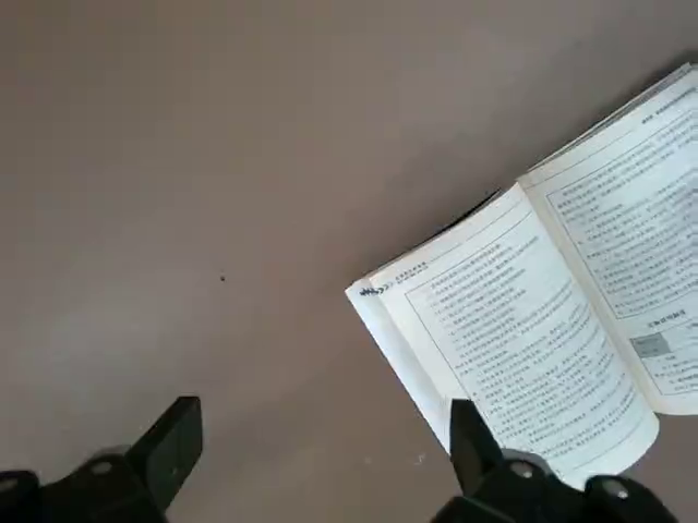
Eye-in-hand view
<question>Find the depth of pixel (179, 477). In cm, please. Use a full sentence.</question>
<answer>In camera coordinates, pixel (179, 477) has a depth of 12 centimeters.</answer>
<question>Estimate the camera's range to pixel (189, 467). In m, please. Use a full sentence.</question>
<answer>Pixel (189, 467) is at a depth of 0.13 meters.</answer>
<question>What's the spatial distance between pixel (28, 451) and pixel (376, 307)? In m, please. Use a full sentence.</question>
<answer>Between pixel (28, 451) and pixel (376, 307), the distance is 0.30 meters.</answer>
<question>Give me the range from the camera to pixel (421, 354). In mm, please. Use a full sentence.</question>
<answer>Looking through the camera, pixel (421, 354) is about 325 millimeters away.</answer>
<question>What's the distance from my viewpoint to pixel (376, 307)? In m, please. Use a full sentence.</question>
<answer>In camera coordinates, pixel (376, 307) has a depth of 0.34 meters.</answer>
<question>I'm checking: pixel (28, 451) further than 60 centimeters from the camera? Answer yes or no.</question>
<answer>No</answer>
